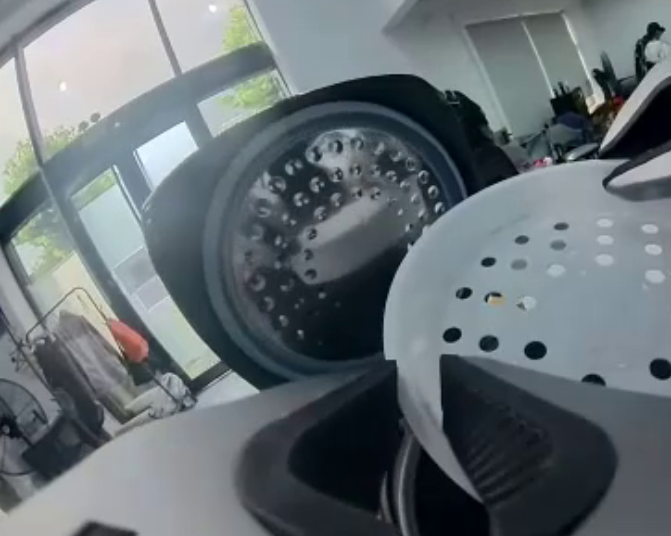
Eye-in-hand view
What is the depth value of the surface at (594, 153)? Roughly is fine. About 209cm.
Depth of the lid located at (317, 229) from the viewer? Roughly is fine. 21cm.
